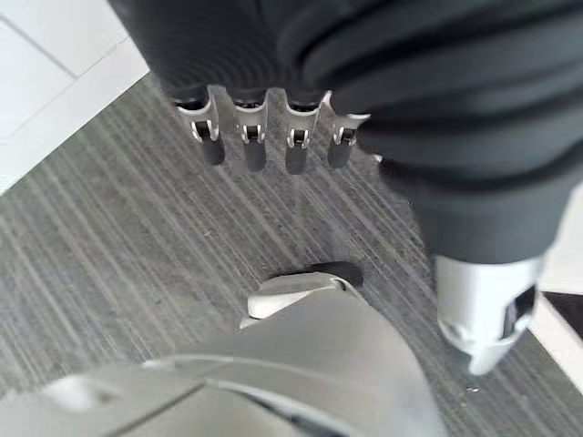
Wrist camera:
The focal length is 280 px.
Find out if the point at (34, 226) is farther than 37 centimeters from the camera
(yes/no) yes
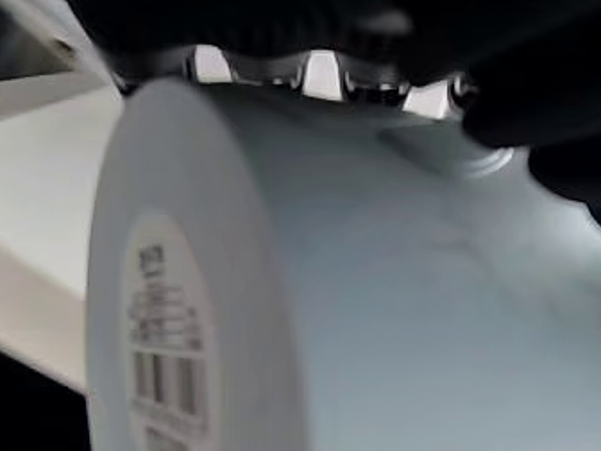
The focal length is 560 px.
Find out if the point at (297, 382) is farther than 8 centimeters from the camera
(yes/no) no
